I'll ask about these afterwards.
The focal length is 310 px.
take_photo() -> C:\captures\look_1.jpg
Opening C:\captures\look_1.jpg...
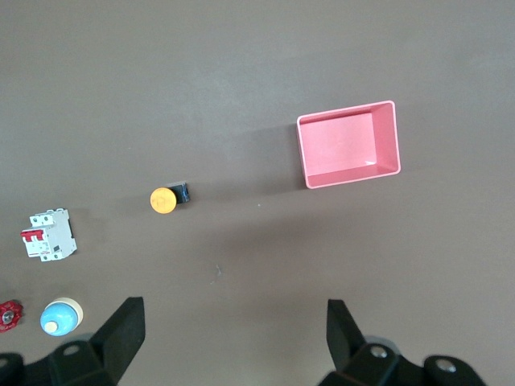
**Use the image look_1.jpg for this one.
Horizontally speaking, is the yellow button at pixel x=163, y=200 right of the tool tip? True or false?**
False.

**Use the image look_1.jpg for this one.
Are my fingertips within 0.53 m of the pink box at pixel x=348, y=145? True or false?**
True.

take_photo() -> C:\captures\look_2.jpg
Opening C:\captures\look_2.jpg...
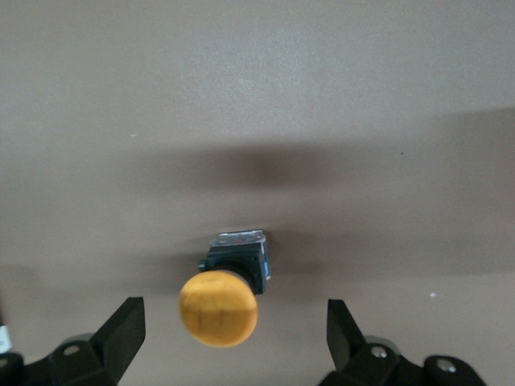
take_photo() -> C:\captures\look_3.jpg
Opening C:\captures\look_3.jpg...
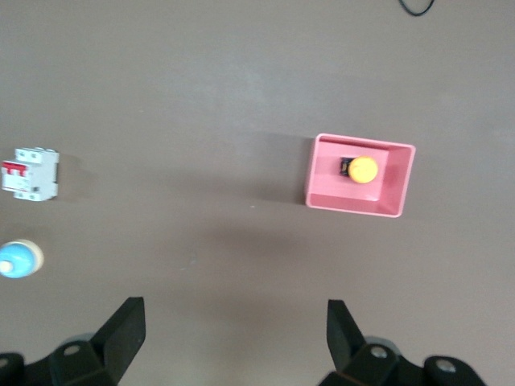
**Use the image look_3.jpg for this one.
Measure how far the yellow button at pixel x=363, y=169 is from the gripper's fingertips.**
0.341 m.

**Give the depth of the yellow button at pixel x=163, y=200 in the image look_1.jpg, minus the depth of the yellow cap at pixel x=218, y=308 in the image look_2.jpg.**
0.317 m.

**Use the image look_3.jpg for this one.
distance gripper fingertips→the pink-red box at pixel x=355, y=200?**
0.401 m.

